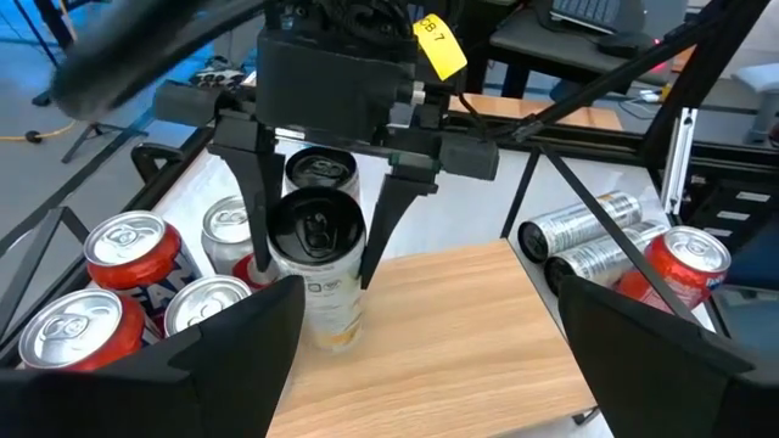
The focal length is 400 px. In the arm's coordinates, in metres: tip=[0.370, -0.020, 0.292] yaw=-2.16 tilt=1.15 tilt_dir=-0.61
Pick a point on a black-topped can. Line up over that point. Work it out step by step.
Black-topped can: pixel (319, 274)
Where the gripper would land: below the image
Error right in the image ≈ -0.047 m
Error up in the image ≈ 0.073 m
Image right, in the arm's axes = (cos(yaw), sin(yaw)) = (cos(-2.16), sin(-2.16)) = (-0.556, -0.831)
Image up, in the arm's axes = (-sin(yaw), cos(yaw)) = (0.831, -0.556)
Move = error right * image right + error up * image up = -0.047 * (-0.556, -0.831) + 0.073 * (0.831, -0.556) = (0.087, -0.002) m
New position = tip + move = (0.370, -0.020) + (0.087, -0.002) = (0.457, -0.022) m
Distance to move = sqrt(0.087^2 + (-0.002)^2) = 0.087 m
Already lined up (within 0.02 m)? 0.087 >= 0.02, so no
